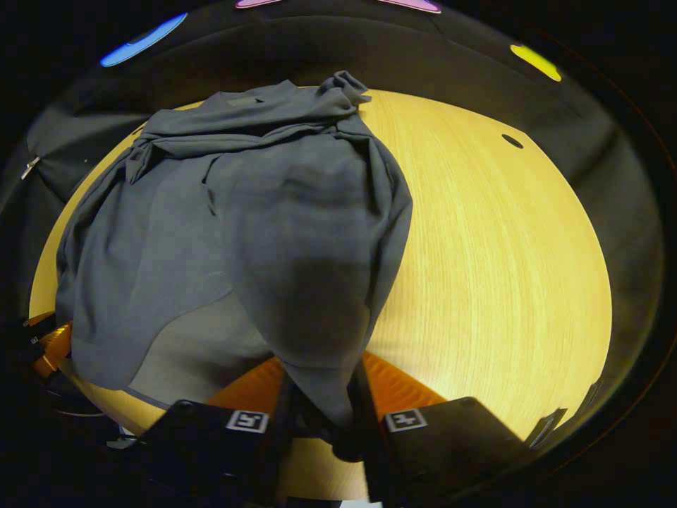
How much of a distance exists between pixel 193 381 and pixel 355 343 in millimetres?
116

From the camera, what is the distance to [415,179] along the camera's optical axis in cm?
22.1

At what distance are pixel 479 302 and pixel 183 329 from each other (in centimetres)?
22.9

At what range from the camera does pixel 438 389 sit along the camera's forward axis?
12.0 cm

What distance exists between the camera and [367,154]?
0.22m

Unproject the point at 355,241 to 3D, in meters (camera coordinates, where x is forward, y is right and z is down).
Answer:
(0.163, 0.012, -0.010)

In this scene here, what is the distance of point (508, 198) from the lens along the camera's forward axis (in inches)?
8.61

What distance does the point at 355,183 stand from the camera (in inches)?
7.77

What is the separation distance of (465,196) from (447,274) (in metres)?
0.11

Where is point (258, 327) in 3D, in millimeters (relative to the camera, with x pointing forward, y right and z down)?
(131, -51, 53)

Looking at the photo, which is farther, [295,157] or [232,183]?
[295,157]

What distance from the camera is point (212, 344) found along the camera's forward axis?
0.411 ft

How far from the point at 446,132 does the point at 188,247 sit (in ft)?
1.31

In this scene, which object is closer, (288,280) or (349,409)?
(349,409)

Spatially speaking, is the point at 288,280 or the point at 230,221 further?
the point at 230,221

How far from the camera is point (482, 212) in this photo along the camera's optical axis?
20.3cm

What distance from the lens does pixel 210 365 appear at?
0.384 feet
